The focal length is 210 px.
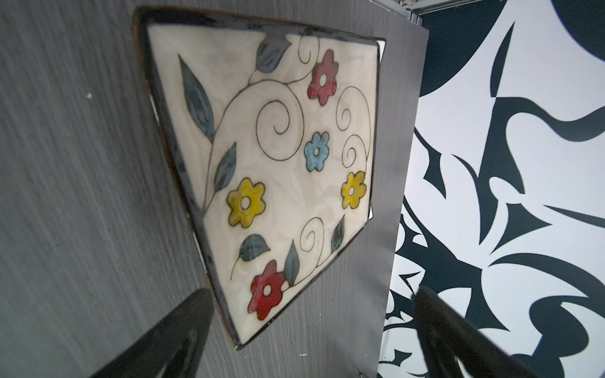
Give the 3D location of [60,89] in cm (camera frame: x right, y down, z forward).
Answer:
(-11.2, -3.8, 9.4)

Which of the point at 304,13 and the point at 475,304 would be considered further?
the point at 475,304

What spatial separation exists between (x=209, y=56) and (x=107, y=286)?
135 mm

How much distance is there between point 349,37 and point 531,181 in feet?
1.366

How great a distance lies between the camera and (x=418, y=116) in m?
0.459

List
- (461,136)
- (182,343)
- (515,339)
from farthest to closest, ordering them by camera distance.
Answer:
(515,339), (461,136), (182,343)

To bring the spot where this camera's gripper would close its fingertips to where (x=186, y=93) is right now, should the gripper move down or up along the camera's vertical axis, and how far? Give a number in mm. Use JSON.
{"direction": "up", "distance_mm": 92}

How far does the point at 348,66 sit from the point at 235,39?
0.113 m

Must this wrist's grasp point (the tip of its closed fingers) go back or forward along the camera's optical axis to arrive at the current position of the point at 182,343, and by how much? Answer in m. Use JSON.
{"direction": "back", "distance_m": 0.017}

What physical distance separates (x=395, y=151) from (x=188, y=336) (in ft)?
1.277

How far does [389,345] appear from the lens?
0.705m

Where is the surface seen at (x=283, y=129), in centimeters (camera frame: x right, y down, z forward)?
(-2.1, -3.7, 16.2)

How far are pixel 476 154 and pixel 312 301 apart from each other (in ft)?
1.305

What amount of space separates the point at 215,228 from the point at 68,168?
72 mm

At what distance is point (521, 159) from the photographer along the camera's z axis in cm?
37.1

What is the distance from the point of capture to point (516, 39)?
33.5cm

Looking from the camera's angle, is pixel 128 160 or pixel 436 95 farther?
pixel 436 95

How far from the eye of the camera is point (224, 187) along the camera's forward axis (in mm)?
132

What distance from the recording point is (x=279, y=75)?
5.78 inches

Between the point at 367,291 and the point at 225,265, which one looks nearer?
the point at 225,265

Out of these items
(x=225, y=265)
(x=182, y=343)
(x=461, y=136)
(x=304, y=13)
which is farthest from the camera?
(x=461, y=136)

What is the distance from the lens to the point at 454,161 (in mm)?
438

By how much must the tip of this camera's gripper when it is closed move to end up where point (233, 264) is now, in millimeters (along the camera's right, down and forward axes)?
(-53, 4, 54)

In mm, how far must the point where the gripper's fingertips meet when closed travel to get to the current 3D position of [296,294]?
128

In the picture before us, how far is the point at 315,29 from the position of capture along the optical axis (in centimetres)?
15.6

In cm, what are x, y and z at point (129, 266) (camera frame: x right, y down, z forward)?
(-11.0, 4.9, 12.8)

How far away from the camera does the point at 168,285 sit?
0.148 metres
